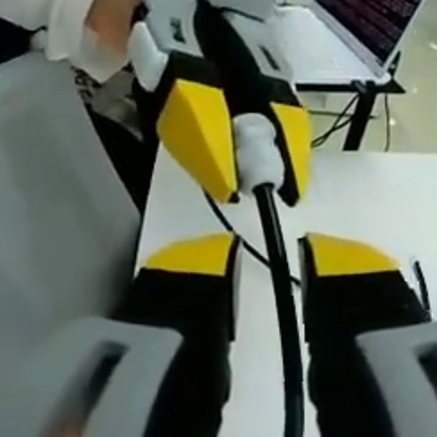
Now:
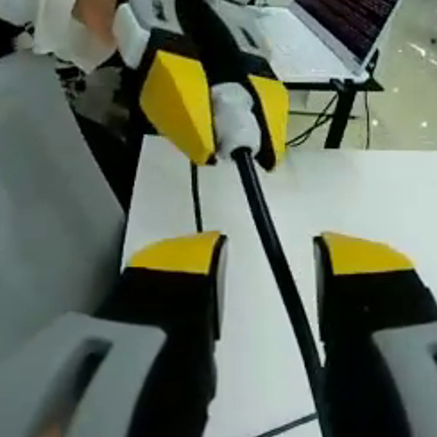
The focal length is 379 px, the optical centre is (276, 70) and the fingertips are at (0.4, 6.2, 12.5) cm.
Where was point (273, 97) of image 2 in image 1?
[295, 127]
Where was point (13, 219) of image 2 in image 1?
[25, 220]
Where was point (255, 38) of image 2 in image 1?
[276, 58]
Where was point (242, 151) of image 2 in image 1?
[264, 186]
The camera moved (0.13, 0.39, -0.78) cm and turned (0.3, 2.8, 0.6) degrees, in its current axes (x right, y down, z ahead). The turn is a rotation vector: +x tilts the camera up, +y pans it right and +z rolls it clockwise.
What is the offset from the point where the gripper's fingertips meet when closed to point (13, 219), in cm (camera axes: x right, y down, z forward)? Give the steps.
Match in image 1: (25, 220)
Lens distortion: too large to triangulate
Estimated depth ~ 24.3 cm
Right of the camera ~ -22.1 cm
Down from the camera ~ 12.6 cm
Offset = (right, down, depth) - fingertips = (-22.1, 12.6, 24.3) - (0.4, 6.2, 12.5) = (-22.5, 6.4, 11.8) cm
If I closed now, would that point be between the fingertips? no
